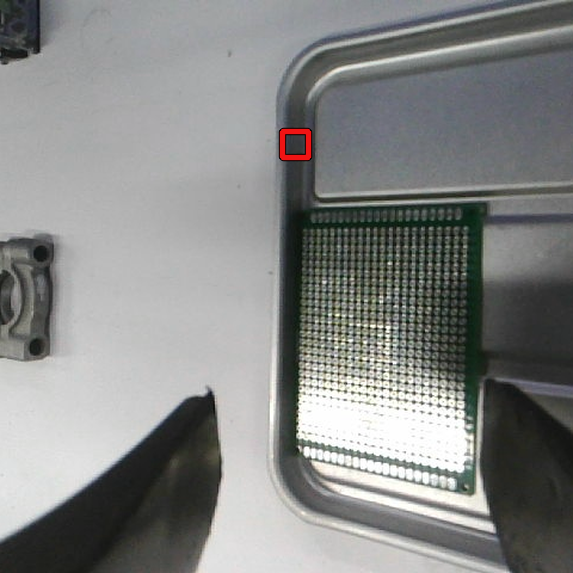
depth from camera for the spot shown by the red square 18.7 centimeters
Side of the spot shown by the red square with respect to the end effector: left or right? Left
